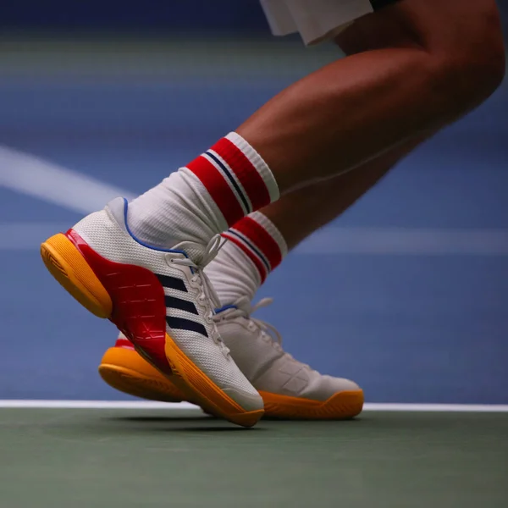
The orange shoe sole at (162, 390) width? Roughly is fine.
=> 9cm
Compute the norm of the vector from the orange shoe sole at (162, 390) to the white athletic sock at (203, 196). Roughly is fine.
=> 28cm
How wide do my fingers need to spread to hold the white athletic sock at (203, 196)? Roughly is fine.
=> 8cm
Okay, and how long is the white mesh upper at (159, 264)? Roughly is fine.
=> 27cm
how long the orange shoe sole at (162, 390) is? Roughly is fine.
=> 31cm
